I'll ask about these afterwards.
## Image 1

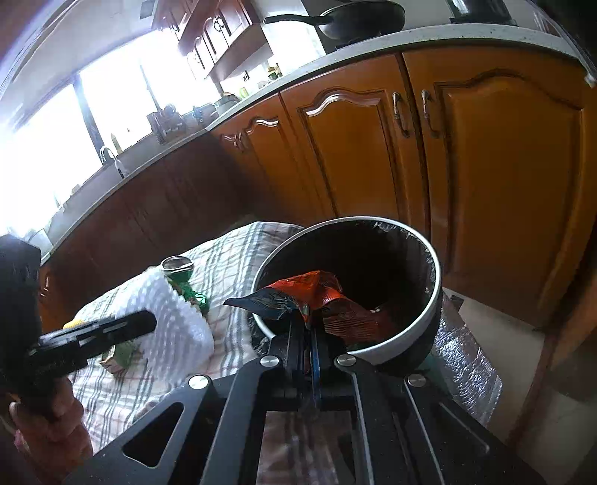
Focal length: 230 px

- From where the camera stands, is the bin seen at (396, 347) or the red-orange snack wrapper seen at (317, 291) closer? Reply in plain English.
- The red-orange snack wrapper is nearer the lens.
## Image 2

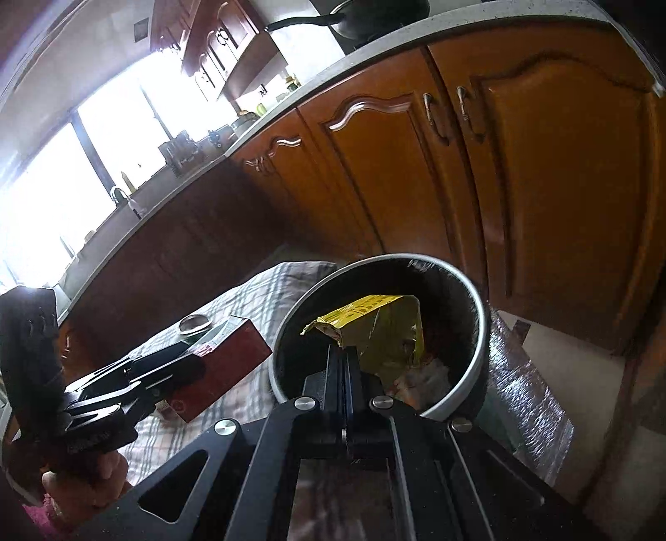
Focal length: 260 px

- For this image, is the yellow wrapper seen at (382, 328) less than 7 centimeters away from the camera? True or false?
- False
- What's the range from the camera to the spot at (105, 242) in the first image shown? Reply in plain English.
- 111.5 centimeters or so.
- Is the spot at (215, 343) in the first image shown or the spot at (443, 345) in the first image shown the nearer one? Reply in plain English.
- The spot at (215, 343) in the first image shown is closer to the camera.
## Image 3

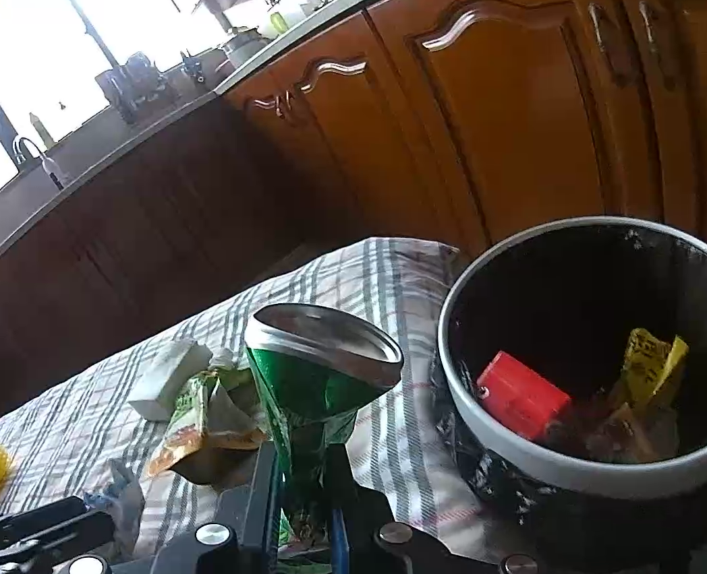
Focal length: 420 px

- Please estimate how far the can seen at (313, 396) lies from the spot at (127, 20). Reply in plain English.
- I'd say 246.6 centimeters.
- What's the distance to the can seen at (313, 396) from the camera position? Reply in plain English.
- Roughly 9.8 centimeters.
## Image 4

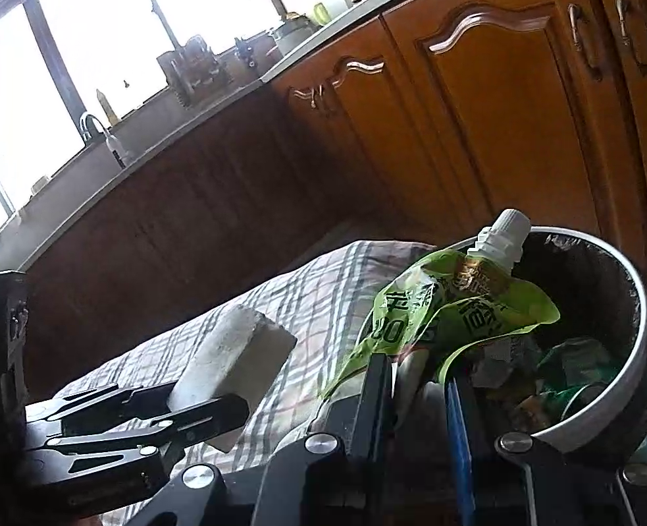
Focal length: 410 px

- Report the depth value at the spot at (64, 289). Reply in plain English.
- Maybe 143.9 centimeters.
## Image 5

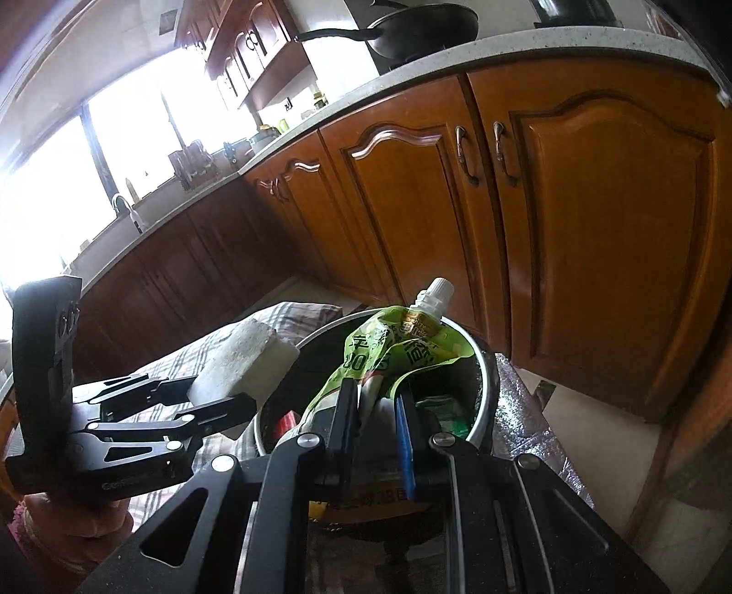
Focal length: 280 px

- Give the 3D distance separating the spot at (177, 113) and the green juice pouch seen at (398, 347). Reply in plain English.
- Straight line: 252.7 centimeters.
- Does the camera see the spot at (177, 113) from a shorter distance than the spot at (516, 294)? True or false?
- False
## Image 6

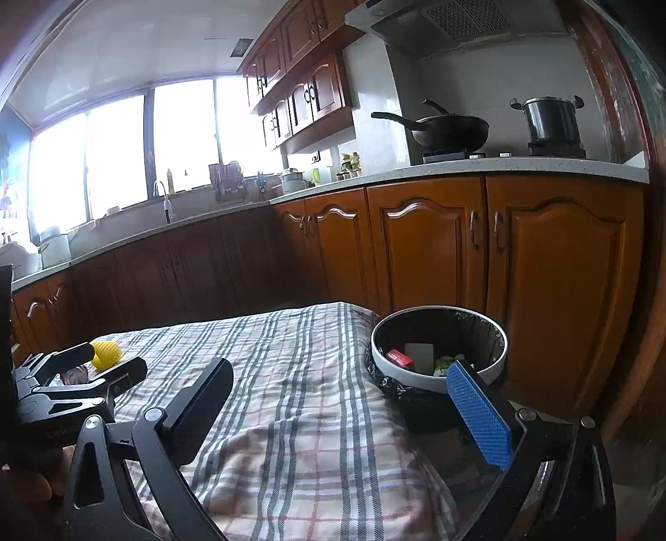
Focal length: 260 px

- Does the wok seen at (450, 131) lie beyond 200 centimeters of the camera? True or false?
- False
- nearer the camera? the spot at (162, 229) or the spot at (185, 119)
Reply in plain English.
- The spot at (162, 229) is in front.
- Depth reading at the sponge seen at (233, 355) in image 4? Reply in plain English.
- Close to 21.2 centimeters.
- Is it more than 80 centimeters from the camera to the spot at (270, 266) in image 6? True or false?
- True
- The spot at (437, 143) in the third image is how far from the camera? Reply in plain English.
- 78.9 centimeters.
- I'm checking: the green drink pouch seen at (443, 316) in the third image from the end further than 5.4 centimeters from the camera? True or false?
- True
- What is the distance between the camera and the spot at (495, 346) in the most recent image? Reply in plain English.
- Its depth is about 33.4 centimeters.
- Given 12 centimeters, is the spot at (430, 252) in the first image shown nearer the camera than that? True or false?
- False
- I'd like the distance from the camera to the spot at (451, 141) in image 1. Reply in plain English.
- Depth: 37.6 centimeters.
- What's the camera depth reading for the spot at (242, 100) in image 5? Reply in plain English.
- Estimated at 130.8 centimeters.
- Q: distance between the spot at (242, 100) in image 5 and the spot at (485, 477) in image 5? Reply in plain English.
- Around 209.5 centimeters.
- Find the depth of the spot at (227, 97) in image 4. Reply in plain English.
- It's roughly 149.4 centimeters from the lens.
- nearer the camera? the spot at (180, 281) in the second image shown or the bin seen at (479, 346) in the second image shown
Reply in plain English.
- The bin seen at (479, 346) in the second image shown is closest.
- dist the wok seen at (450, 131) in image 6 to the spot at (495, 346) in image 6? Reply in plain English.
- The distance is about 76.3 centimeters.
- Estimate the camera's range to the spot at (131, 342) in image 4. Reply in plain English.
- Somewhere near 159.0 centimeters.
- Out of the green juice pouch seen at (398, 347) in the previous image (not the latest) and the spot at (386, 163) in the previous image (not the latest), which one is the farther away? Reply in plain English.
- That would be the spot at (386, 163) in the previous image (not the latest).
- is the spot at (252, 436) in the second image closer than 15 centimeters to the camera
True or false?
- True
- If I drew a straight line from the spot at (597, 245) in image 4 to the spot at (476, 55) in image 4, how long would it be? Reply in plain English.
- Somewhere around 48.6 centimeters.
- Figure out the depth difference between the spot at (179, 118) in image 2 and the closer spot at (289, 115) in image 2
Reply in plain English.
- About 86.3 centimeters further away.
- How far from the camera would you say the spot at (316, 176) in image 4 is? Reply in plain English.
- I'd say 169.9 centimeters.
